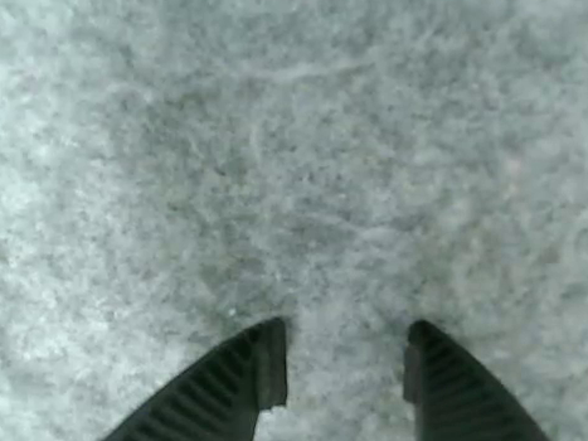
> Along the viewing direction, how far away is point x=487, y=92 (centimeters)?
14.3 cm or so.
> How far away from the viewer does point x=365, y=170 sit (centimeters)?
Estimated at 15.0 cm.
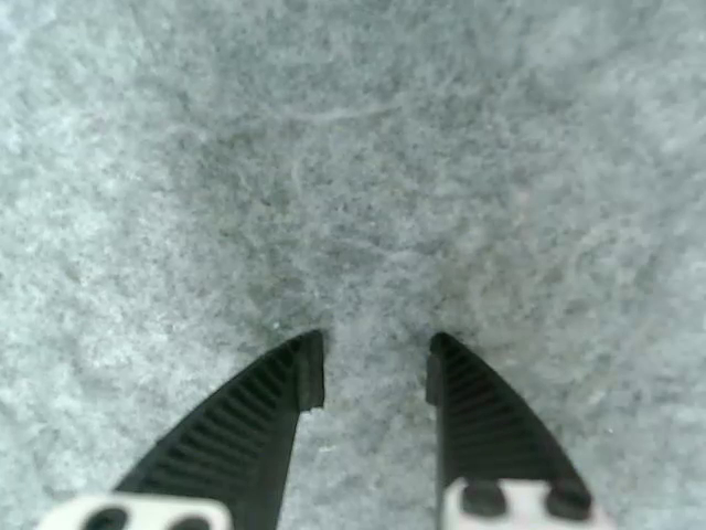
> Along the viewing direction, how far away is point x=590, y=310 (centimeters)?
15.7 cm or so.
> How far away from the viewer does point x=552, y=495 sit (centimeters)?
Estimated at 7.6 cm.
